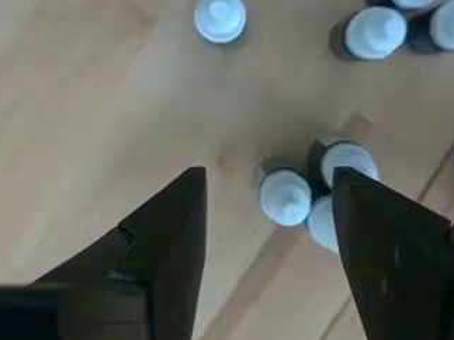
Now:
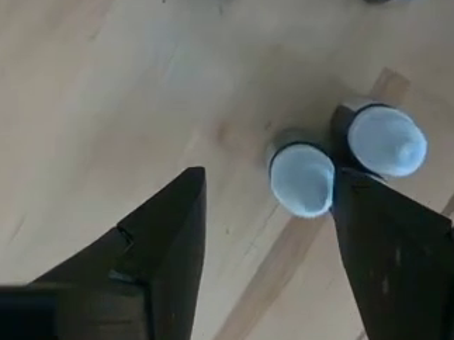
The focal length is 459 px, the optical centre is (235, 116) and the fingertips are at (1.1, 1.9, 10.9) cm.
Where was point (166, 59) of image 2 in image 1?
[179, 97]
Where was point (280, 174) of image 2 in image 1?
[268, 192]
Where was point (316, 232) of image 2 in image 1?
[295, 241]
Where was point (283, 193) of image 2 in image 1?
[269, 207]
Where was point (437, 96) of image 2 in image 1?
[393, 136]
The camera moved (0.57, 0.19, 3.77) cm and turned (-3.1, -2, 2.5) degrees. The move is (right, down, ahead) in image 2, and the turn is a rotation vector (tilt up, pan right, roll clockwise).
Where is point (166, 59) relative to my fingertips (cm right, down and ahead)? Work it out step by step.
In image 1: (179, 97)
Lens distortion: small
With the camera's turn undone = (179, 97) rotated by (3.1, 2, -2.5) degrees = (194, 74)
Parallax in x = 194 − 166 = 28 px
Pixels from centre = 194 − 235 = -41 px
Depth = (focal length × move right − pixels from centre × move ahead) ÷ parallax = (459 × 0.57 − (-41) × 3.77) ÷ 28 = (261.63 − (-154.57)) ÷ 28 = 416.2 ÷ 28 = 14.9 cm
Right of the camera = (x − centre x) × depth ÷ focal length = (166 − 235) × 14.9 ÷ 459 = -2.2 cm
Down from the camera = (y − centre y) × depth ÷ focal length = (59 − 116) × 14.9 ÷ 459 = -1.9 cm
Offset = (right, down, depth) − fingertips = (-2.2, -1.9, 14.9) − (1.1, 1.9, 10.9) = (-3.3, -3.8, 4.0) cm
Between the fingers? no
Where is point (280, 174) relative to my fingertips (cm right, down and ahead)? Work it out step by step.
In image 1: (268, 192)
Lens distortion: small
With the camera's turn undone = (268, 192) rotated by (3.1, 2, -2.5) degrees = (287, 165)
Parallax in y = 165 − 174 = -9 px, too small to triangulate
Estimated depth ≈ 11.7 cm
Right of the camera = (x − centre x) × depth ÷ focal length = (280 − 235) × 11.7 ÷ 459 = 1.1 cm
Down from the camera = (y − centre y) × depth ÷ focal length = (174 − 116) × 11.7 ÷ 459 = 1.5 cm
Offset = (right, down, depth) − fingertips = (1.1, 1.5, 11.7) − (1.1, 1.9, 10.9) = (0.0, -0.4, 0.8) cm
Between the fingers? maybe
